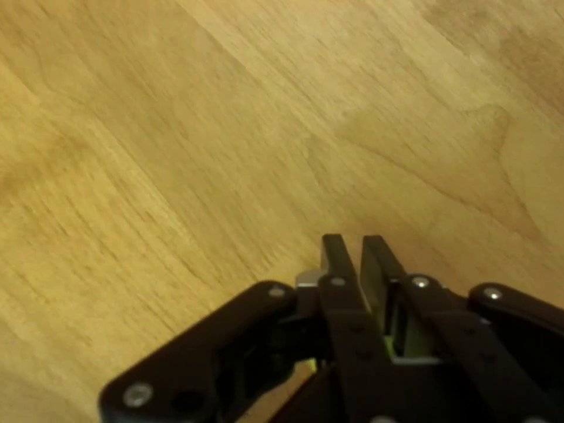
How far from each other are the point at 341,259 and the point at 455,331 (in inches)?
2.00

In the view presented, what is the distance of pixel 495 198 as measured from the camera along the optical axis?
0.198 meters

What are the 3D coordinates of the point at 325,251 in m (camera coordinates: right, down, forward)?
(0.015, 0.014, 0.153)

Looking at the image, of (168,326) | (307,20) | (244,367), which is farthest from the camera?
(307,20)

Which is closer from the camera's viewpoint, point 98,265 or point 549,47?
point 98,265

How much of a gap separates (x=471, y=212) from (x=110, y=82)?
175 mm

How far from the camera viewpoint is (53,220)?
18.7cm

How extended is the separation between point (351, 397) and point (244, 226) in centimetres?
12.3

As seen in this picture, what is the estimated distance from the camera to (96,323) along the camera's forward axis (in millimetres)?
183

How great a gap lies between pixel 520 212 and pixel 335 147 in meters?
0.089

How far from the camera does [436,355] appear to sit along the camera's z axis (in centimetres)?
9.8

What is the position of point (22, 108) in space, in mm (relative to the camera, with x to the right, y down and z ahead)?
(-117, -46, 192)

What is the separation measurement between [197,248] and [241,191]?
0.032 metres

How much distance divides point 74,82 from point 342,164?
128mm

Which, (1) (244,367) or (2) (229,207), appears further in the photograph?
(2) (229,207)

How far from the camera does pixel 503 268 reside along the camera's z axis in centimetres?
19.4

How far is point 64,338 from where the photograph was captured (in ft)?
0.594

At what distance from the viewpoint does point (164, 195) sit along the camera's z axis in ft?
0.626

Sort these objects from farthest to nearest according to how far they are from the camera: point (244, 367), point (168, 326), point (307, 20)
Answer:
point (307, 20)
point (168, 326)
point (244, 367)

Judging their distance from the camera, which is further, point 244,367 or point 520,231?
point 520,231

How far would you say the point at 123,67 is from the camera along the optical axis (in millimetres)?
197

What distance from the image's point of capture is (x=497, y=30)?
20.8 cm

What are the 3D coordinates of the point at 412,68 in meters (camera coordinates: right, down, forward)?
(0.061, -0.067, 0.204)
